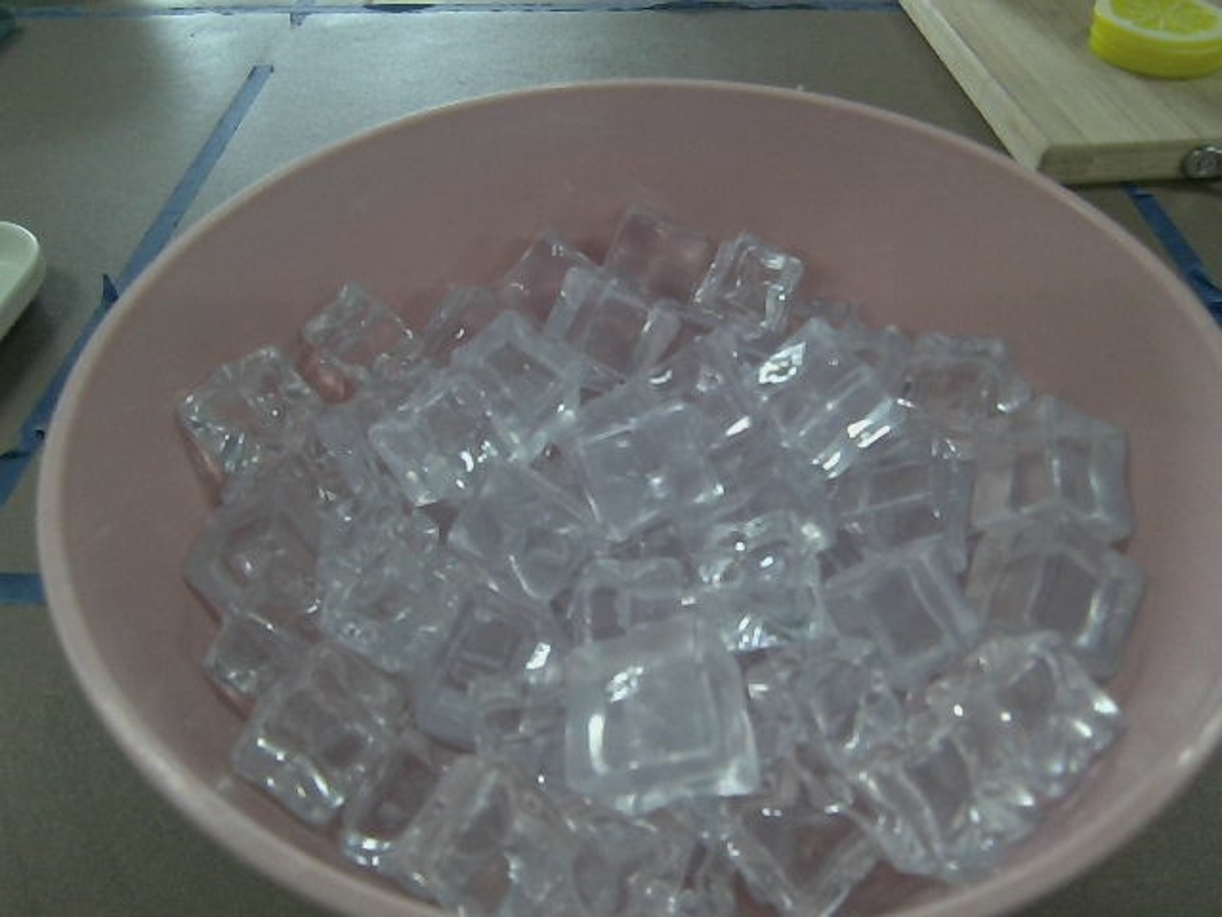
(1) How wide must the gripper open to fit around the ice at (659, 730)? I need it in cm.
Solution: about 2.9 cm
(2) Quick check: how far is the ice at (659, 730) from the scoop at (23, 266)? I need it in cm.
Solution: about 30.9 cm
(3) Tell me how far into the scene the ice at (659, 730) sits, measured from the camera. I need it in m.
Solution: about 0.141 m
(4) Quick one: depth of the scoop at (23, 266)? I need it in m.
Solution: about 0.323 m
